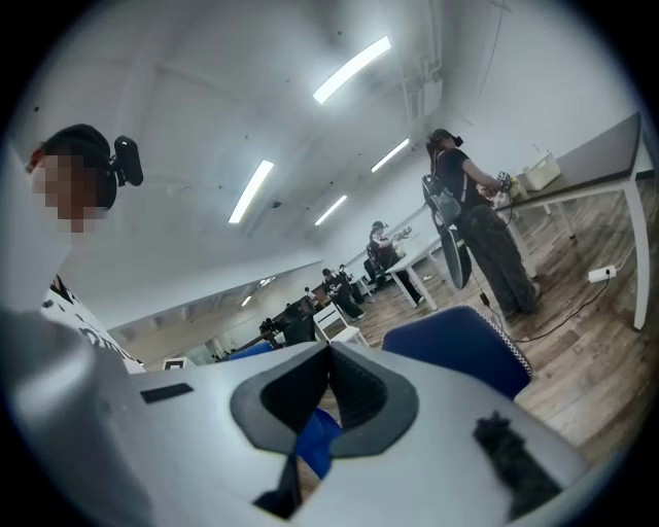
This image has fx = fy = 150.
Hey, which is nearer the camera, point (391, 351) or point (305, 197)?
Answer:
The nearer one is point (391, 351).
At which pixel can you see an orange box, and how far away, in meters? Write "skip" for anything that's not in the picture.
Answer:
skip
At which pixel can you see a chair, and how far away, in meters? Write "skip" for anything that's not in the picture.
Answer:
(464, 346), 0.30 meters
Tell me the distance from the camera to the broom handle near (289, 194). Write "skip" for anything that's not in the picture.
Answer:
skip
